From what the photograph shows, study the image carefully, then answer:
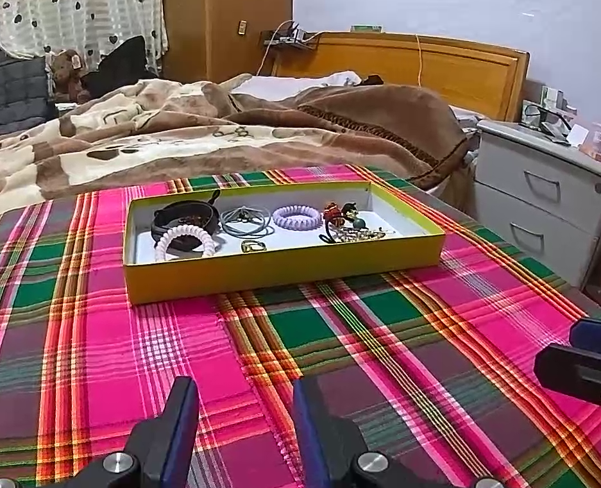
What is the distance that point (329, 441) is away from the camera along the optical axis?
0.081 m

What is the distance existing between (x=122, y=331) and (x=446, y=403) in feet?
0.717

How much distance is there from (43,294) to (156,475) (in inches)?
11.07

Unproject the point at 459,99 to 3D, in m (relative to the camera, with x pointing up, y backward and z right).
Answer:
(0.553, -1.346, 0.613)

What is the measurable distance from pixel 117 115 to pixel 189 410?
1.428 metres

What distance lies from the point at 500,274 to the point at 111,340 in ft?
1.166

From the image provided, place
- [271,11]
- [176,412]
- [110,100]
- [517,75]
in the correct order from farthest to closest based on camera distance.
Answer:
[271,11], [110,100], [517,75], [176,412]

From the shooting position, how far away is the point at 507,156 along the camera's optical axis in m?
0.917

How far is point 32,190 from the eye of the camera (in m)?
0.654

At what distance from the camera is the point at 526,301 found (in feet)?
1.054

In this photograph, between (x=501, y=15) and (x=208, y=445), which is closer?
(x=208, y=445)

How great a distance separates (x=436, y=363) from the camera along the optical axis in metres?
0.245

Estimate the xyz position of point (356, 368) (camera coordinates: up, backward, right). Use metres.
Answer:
(-0.077, -0.237, 0.037)

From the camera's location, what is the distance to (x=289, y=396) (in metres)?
0.211

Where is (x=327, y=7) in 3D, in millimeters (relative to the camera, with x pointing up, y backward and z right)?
(1300, -1884, 186)

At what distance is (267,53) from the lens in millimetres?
2105

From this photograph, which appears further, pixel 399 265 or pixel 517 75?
pixel 517 75

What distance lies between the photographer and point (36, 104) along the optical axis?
1.942 metres

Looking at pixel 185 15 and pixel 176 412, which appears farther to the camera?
pixel 185 15

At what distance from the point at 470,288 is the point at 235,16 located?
2147mm

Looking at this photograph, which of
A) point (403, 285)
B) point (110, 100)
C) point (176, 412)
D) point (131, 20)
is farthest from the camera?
point (131, 20)

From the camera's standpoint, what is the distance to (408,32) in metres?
1.541

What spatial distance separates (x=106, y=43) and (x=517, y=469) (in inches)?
116.20
